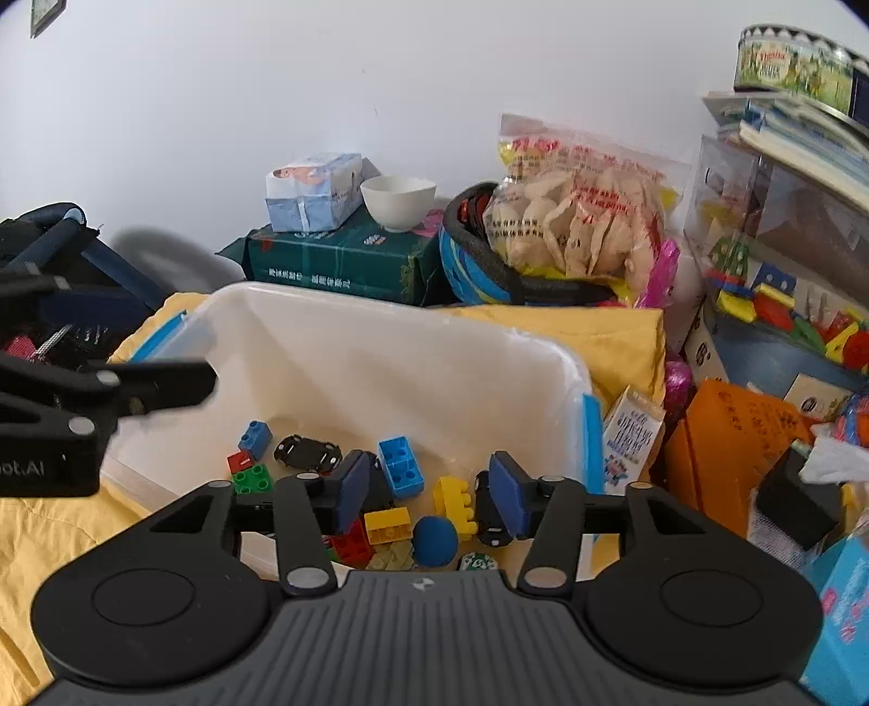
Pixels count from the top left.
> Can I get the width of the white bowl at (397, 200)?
about 8.9 cm
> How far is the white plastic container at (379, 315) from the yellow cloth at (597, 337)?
about 20.6 cm
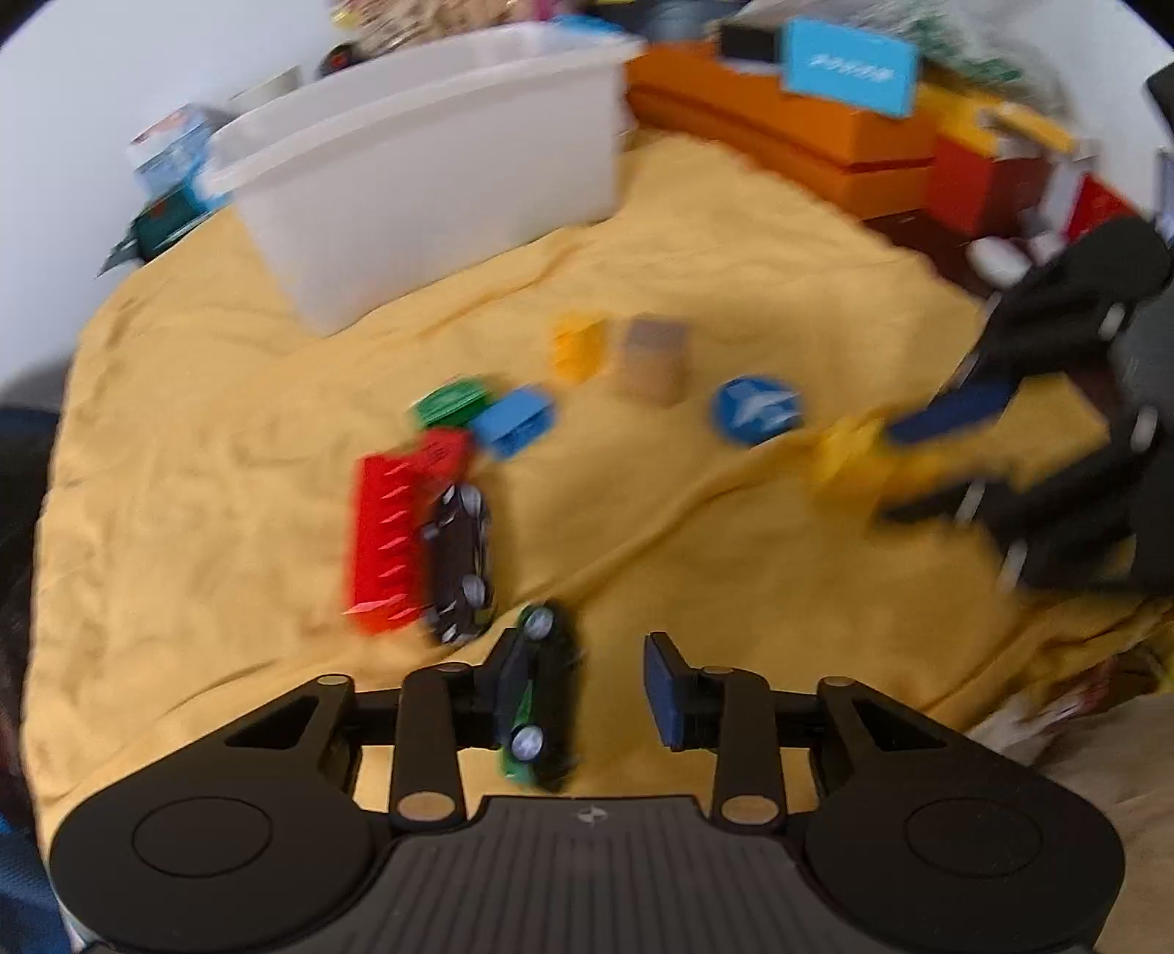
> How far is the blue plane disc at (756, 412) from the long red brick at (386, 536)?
about 16.2 cm
